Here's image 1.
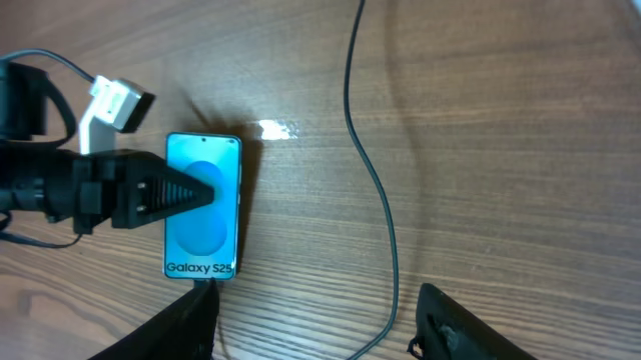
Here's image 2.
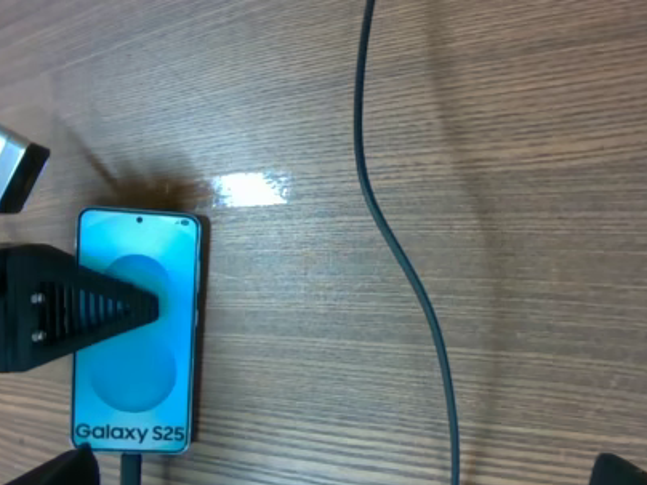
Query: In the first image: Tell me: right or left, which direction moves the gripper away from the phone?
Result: Right.
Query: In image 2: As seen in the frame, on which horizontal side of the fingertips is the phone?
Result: Left.
